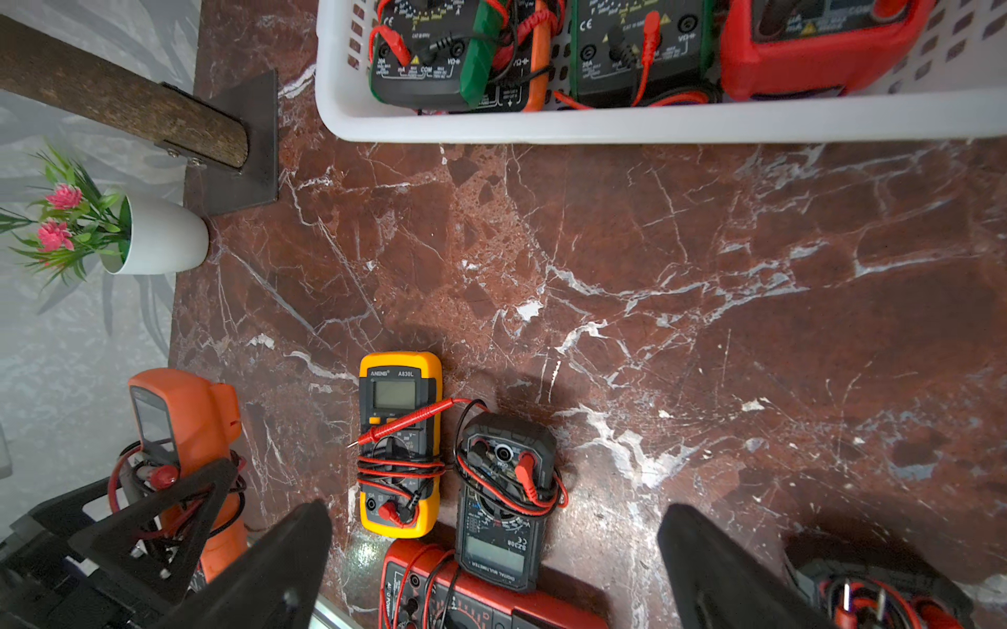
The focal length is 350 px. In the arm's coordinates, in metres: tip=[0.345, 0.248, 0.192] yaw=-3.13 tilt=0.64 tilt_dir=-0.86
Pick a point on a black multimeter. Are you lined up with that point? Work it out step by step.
Black multimeter: at (498, 540)
Going straight down, the gripper lands at: (604, 393)
Gap right in the image ≈ -0.069 m
Gap up in the image ≈ -0.100 m
Image right, in the arm's axes = (cos(yaw), sin(yaw)) = (cos(-3.13), sin(-3.13)) = (-1.000, -0.012)
Image up, in the arm's axes = (-sin(yaw), cos(yaw)) = (0.012, -1.000)
Move = gap right × image right + gap up × image up = -0.069 × (-1.000, -0.012) + (-0.100) × (0.012, -1.000) = (0.068, 0.101) m
New position = tip + move = (0.345, 0.248) + (0.068, 0.101) = (0.413, 0.349) m
Length of the move = √(0.068² + 0.101²) = 0.122 m
Lined up (within 0.02 m)? 0.122 ≥ 0.02, so no
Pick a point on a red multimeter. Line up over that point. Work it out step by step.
Red multimeter: at (799, 49)
Going straight down, the gripper lands at: (604, 393)
Gap right in the image ≈ 0.097 m
Gap up in the image ≈ 0.167 m
Image right, in the arm's axes = (cos(yaw), sin(yaw)) = (cos(-3.13), sin(-3.13)) = (-1.000, -0.012)
Image up, in the arm's axes = (-sin(yaw), cos(yaw)) = (0.012, -1.000)
Move = gap right × image right + gap up × image up = 0.097 × (-1.000, -0.012) + 0.167 × (0.012, -1.000) = (-0.095, -0.168) m
New position = tip + move = (0.345, 0.248) + (-0.095, -0.168) = (0.250, 0.080) m
Length of the move = √((-0.095)² + (-0.168)²) = 0.193 m
Lined up before moving (within 0.02 m)? 0.193 ≥ 0.02, so no
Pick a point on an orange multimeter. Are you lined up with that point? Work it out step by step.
Orange multimeter: at (186, 411)
Going straight down, the gripper lands at: (604, 393)
Gap right in the image ≈ -0.249 m
Gap up in the image ≈ -0.008 m
Image right, in the arm's axes = (cos(yaw), sin(yaw)) = (cos(-3.13), sin(-3.13)) = (-1.000, -0.012)
Image up, in the arm's axes = (-sin(yaw), cos(yaw)) = (0.012, -1.000)
Move = gap right × image right + gap up × image up = -0.249 × (-1.000, -0.012) + (-0.008) × (0.012, -1.000) = (0.249, 0.011) m
New position = tip + move = (0.345, 0.248) + (0.249, 0.011) = (0.594, 0.259) m
Length of the move = √(0.249² + 0.011²) = 0.249 m
Lined up (within 0.02 m)? 0.249 ≥ 0.02, so no
